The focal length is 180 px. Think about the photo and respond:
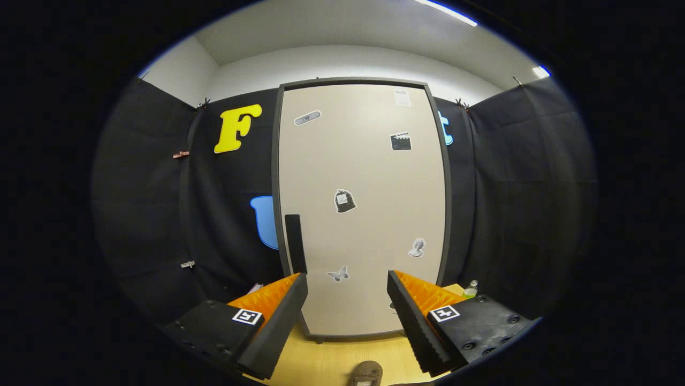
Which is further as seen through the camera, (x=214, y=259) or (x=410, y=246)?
(x=214, y=259)

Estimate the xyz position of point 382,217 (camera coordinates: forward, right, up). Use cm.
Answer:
(35.5, 7.4, -4.1)

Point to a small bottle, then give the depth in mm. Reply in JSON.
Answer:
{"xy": [470, 289], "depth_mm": 497}

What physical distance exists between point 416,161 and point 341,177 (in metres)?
0.165

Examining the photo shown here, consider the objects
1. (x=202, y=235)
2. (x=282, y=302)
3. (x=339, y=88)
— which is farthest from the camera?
(x=202, y=235)

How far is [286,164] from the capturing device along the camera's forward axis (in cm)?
34.8

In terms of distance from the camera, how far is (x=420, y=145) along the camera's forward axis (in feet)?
1.132

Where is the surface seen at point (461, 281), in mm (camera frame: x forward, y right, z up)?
(827, 733, -598)

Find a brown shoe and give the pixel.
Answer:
(366, 374)

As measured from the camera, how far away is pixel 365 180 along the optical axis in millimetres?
351

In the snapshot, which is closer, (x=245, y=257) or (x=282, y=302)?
(x=282, y=302)

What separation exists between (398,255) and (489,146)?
3.039 feet

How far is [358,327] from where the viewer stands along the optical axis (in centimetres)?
38.4

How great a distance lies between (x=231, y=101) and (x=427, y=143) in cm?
115.5

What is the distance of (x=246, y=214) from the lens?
0.754 m

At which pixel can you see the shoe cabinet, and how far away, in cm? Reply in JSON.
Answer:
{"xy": [362, 209], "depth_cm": 35.4}

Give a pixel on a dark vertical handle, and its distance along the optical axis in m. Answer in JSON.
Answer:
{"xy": [295, 244], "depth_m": 0.357}

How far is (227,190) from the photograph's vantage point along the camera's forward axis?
2.446 feet

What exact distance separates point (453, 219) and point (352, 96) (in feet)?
2.766

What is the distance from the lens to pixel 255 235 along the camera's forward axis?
0.750 meters

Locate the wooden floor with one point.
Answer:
(342, 356)

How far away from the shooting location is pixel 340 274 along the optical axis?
0.364 meters
